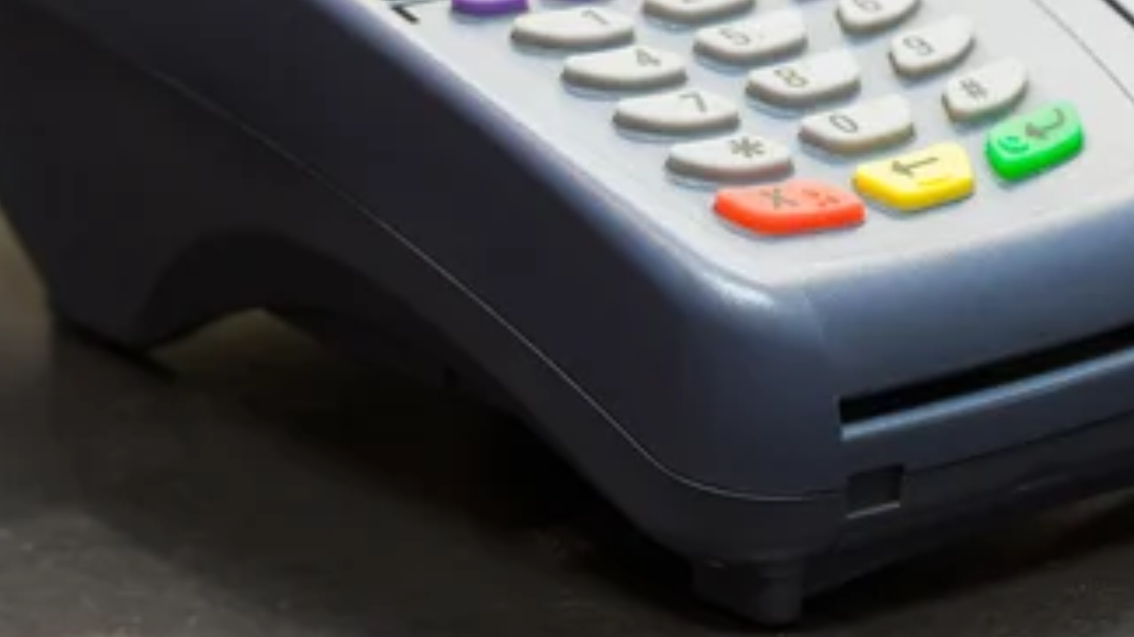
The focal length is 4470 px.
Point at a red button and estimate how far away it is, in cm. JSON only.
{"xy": [792, 208], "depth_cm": 45.3}
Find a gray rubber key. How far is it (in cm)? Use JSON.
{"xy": [677, 113], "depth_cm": 46.2}
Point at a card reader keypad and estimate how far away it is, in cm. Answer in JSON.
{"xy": [792, 75], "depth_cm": 47.0}
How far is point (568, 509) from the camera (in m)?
0.47
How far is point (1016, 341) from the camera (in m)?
0.45
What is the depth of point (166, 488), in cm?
48.2
